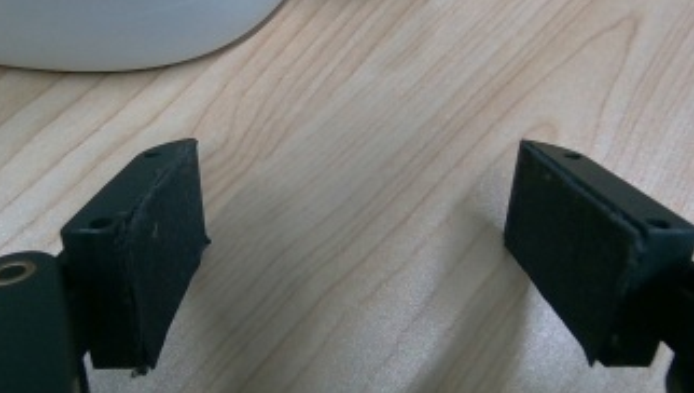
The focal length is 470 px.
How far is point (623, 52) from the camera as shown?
0.131m

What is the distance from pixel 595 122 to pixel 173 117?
0.107 m

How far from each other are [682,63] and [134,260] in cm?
14.6

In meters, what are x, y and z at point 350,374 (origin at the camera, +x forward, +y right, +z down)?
(0.093, 0.000, 0.035)

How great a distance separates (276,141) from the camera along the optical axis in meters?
0.113

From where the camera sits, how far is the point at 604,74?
5.03 inches

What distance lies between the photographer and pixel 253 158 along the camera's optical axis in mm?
111

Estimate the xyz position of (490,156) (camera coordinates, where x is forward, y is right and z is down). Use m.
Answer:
(0.115, 0.035, -0.010)

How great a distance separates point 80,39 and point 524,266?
0.111 metres

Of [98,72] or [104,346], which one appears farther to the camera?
[98,72]

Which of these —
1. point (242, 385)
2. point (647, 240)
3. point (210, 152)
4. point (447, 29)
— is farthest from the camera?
point (447, 29)

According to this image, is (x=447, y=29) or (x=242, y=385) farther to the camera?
(x=447, y=29)

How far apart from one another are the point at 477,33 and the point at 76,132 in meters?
0.109

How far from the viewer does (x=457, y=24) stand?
132 millimetres

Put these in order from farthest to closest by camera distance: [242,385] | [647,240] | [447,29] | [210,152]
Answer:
1. [447,29]
2. [210,152]
3. [242,385]
4. [647,240]

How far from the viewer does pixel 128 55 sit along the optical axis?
0.363ft

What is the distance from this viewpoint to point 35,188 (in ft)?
0.344

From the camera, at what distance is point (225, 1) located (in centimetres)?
10.8

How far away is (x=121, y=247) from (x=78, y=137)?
62 millimetres

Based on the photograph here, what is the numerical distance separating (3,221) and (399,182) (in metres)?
0.091

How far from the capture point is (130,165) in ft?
0.263

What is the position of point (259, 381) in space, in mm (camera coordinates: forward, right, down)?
(91, -17, 36)

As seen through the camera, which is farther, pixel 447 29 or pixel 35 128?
pixel 447 29
